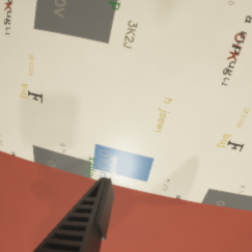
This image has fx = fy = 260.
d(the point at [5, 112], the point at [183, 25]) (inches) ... 6.5
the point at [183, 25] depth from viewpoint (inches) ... 5.9
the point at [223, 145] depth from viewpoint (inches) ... 7.6
